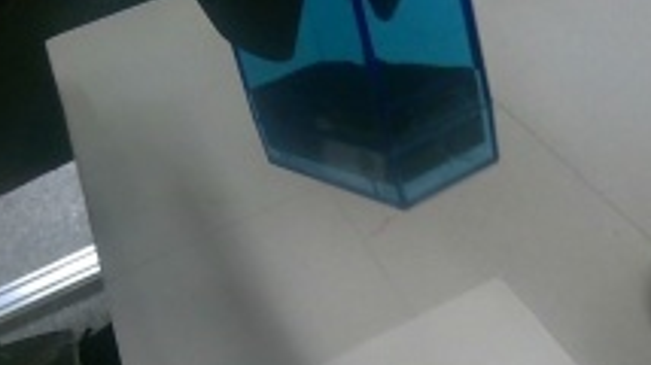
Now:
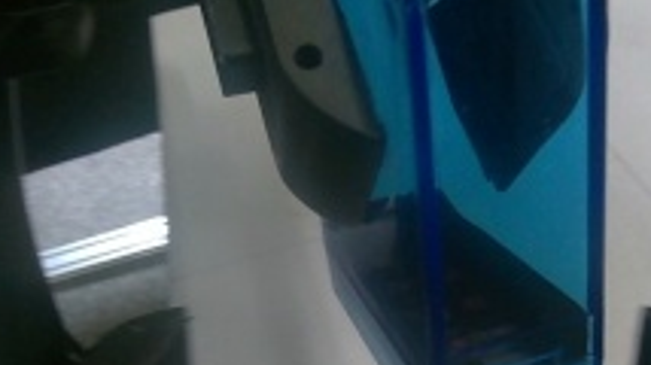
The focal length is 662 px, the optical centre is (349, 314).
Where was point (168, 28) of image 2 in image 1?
[60, 50]
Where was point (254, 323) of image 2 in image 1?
[192, 306]
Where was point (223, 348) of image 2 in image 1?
[166, 332]
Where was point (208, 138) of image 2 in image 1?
[121, 146]
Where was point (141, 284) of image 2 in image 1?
[79, 316]
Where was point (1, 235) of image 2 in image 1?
out of view
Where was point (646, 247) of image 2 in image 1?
[535, 180]
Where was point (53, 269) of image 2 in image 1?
out of view
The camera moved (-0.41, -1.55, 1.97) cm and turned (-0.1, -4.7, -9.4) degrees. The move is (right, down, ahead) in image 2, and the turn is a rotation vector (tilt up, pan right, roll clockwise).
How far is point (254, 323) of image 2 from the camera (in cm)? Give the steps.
Same point in image 1: (192, 306)
Lens distortion: small
Corrected for the turn = (192, 306) rotated by (0.1, 4.7, 9.4) degrees = (252, 284)
Parallax in y = 284 − 323 = -39 px
Pixels from centre = 284 − 314 = -30 px
Depth = (focal length × move down − pixels from centre × move ahead) / parallax = (662 × (-1.55) − (-30) × 1.97) / (-39) = (-1026.1 − (-59.1)) / (-39) = -967 / (-39) = 24.8 cm
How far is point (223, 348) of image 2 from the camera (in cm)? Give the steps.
Same point in image 1: (166, 332)
Lens distortion: small
Corrected for the turn = (166, 332) rotated by (0.1, 4.7, 9.4) degrees = (223, 305)
Parallax in y = 305 − 348 = -43 px
Pixels from centre = 305 − 314 = -9 px
Depth = (focal length × move down − pixels from centre × move ahead) / parallax = (662 × (-1.55) − (-9) × 1.97) / (-43) = (-1026.1 − (-17.73)) / (-43) = -1008.37 / (-43) = 23.5 cm
